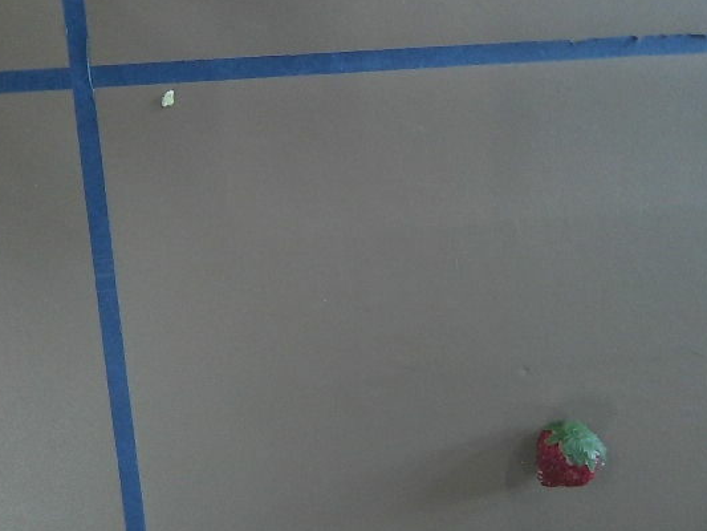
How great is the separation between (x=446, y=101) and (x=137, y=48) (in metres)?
0.146

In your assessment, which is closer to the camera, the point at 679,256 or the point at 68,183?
the point at 68,183

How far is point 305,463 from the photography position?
316 mm

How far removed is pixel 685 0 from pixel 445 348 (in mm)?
206

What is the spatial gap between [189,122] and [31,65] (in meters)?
0.075

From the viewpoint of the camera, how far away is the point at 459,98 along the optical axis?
298 millimetres

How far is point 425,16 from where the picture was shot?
0.291 m

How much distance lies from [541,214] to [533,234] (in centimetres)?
1.1

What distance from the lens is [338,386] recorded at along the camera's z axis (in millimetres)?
312

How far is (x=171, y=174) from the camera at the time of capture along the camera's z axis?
29.0 cm

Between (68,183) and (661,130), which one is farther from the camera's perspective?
(661,130)

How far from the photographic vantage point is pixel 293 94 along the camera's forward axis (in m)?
0.290

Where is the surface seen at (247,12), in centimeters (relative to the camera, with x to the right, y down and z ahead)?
(-4.9, -11.7, 28.3)

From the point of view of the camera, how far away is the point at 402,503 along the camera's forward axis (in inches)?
12.76

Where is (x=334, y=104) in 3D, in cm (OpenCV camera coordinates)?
(-0.9, -7.7, 29.3)

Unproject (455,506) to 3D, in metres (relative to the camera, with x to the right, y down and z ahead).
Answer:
(0.054, 0.127, 0.327)

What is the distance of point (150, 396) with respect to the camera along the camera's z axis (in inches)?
11.97

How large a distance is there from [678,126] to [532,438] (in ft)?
0.572

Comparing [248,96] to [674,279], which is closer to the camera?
[248,96]

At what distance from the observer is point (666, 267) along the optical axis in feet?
1.047

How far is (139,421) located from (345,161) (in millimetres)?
164
